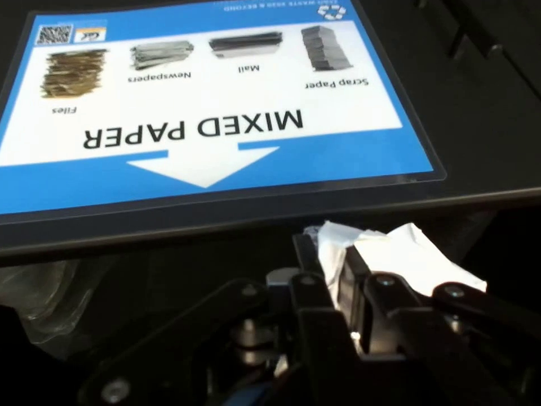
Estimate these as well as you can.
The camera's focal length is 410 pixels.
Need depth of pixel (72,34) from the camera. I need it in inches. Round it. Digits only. 13
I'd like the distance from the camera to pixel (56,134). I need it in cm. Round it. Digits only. 27
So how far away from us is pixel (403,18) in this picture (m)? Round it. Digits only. 0.36
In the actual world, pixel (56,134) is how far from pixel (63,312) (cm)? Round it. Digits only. 17
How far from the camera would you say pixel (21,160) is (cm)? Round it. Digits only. 25
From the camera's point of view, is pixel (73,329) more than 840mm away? No
